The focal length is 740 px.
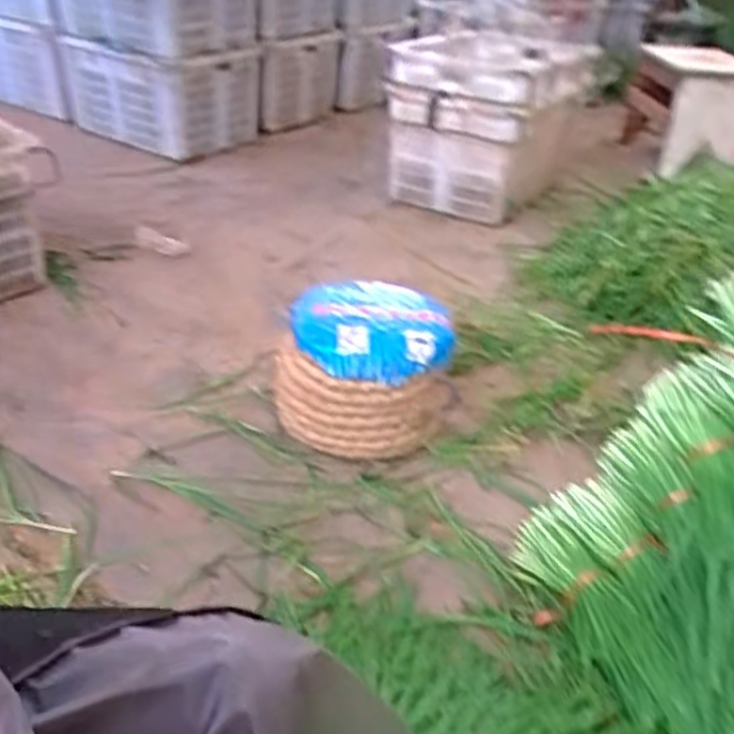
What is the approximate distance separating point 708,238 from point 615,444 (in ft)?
2.908

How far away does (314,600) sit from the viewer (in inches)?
43.49

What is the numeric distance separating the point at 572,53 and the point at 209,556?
202.4 cm

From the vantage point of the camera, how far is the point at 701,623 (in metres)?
0.896

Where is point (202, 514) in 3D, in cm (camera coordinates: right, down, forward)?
(-27.1, 24.3, 122.8)

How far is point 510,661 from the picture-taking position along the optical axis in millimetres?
1014

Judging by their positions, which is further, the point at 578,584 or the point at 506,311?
the point at 506,311

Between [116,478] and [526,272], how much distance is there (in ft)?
3.839

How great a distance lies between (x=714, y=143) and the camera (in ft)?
8.598

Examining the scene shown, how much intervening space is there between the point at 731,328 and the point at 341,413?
0.616 m

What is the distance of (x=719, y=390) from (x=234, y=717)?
30.35 inches

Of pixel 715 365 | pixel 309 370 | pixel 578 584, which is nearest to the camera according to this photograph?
pixel 715 365

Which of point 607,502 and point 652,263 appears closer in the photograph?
point 607,502

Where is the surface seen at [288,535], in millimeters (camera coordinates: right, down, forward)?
(-127, 272, 1199)

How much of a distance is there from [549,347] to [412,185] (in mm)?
787

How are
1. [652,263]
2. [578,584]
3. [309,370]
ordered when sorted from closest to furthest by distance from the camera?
[578,584] < [309,370] < [652,263]

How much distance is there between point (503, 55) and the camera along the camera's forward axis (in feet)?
8.280

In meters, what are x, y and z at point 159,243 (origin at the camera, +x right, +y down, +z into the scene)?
(-0.551, -0.329, 1.977)

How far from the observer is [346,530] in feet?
3.957

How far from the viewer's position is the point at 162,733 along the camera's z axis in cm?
39.1

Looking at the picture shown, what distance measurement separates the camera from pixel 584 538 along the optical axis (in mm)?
1111

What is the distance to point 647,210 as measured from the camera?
1.833 meters
